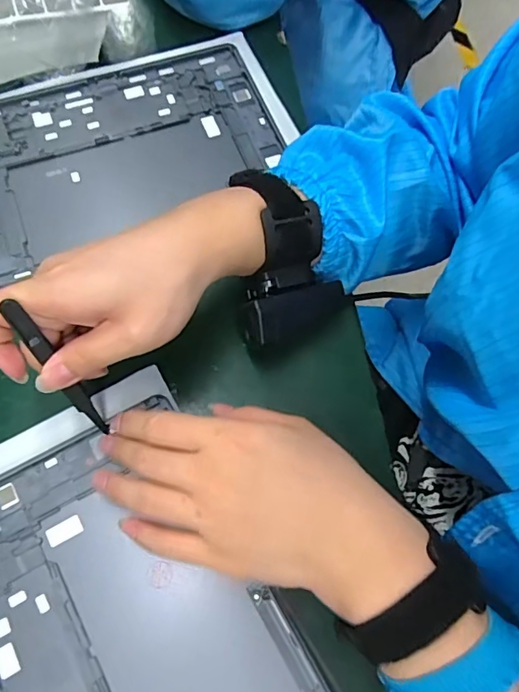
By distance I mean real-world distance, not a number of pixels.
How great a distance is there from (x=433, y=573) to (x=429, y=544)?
13mm

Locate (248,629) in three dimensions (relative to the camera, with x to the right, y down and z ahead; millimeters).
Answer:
(-6, 164, 279)

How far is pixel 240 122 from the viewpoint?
42.2 centimetres

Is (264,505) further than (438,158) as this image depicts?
No

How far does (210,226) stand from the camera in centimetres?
28.0

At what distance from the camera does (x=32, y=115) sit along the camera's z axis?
1.338ft

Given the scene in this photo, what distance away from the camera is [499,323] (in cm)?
22.3

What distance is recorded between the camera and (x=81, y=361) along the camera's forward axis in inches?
10.25

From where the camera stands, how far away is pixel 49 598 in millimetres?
277

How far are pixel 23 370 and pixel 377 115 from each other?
27.0 cm

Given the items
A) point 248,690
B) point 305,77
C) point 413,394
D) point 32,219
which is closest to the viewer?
point 248,690

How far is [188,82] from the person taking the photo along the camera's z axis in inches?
17.03

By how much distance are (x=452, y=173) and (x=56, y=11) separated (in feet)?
1.063

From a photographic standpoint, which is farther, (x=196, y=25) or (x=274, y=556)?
(x=196, y=25)

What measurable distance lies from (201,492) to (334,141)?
0.222 meters

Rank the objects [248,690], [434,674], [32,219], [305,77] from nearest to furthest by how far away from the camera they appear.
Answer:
[434,674]
[248,690]
[32,219]
[305,77]

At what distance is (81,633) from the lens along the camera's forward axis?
0.270m

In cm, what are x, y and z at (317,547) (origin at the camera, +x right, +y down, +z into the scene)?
(2.6, 9.2, 22.4)

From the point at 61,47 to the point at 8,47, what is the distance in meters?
0.040

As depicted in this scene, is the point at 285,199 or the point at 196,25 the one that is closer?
the point at 285,199

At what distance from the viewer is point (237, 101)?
43.0 centimetres

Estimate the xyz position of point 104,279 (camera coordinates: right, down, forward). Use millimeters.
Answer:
(-77, -33, 245)

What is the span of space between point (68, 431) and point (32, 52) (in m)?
0.313
